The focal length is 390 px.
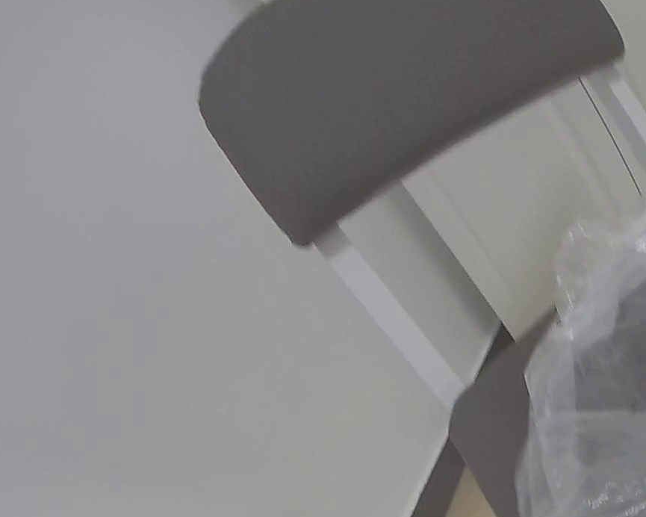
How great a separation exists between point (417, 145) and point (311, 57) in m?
0.111

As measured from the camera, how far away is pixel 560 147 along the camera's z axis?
0.578m

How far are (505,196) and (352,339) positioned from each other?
0.438 m

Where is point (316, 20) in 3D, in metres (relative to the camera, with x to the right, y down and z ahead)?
(-0.018, -0.195, 0.318)

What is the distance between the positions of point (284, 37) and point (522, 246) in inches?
23.06

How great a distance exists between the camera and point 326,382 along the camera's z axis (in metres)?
0.770

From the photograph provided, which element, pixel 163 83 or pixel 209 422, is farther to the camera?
pixel 163 83

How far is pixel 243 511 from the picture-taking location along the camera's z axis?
0.578m

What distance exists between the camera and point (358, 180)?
306 millimetres

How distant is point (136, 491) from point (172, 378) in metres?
0.187

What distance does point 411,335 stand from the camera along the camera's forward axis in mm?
319

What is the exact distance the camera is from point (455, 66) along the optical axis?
11.95 inches

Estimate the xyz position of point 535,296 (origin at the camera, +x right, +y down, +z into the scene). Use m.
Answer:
(0.436, 0.066, 0.728)

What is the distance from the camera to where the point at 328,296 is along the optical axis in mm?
872

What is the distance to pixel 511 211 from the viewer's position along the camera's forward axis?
68.5cm

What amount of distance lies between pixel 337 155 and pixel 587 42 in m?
0.270

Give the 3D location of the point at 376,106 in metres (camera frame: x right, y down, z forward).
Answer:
(0.035, -0.118, 0.304)

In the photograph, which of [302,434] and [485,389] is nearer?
[485,389]

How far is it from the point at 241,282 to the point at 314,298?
0.157m

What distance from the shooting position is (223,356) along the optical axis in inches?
27.72

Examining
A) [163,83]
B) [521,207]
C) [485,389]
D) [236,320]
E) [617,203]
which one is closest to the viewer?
[485,389]

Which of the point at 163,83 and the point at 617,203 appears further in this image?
the point at 163,83

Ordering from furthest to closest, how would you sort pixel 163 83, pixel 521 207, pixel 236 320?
pixel 163 83 → pixel 236 320 → pixel 521 207
